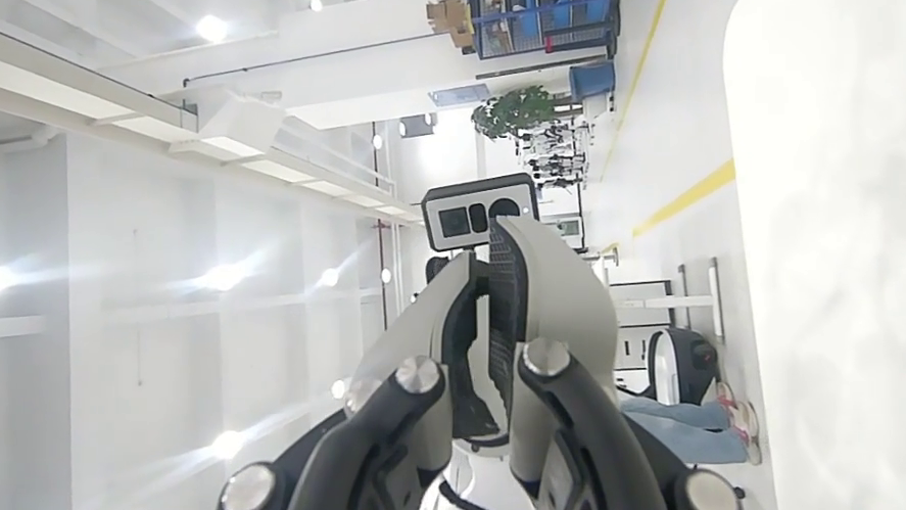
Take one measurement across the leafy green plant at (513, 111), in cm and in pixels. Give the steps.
True span ~ 114.3 cm
Edges: (475, 127), (552, 97)
Apparent span = sqrt((552 - 475)**2 + (127 - 97)**2) = 83 px
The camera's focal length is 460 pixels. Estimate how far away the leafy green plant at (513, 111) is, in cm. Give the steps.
Depth = focal length * true span / apparent span = 460 * 114.3 / 83 = 633.5 cm
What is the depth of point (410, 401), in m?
0.083
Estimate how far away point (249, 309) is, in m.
4.969
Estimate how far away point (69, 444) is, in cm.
346.6
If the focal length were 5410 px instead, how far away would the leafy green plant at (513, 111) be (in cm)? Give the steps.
Depth = focal length * true span / apparent span = 5410 * 114.3 / 83 = 7450.2 cm
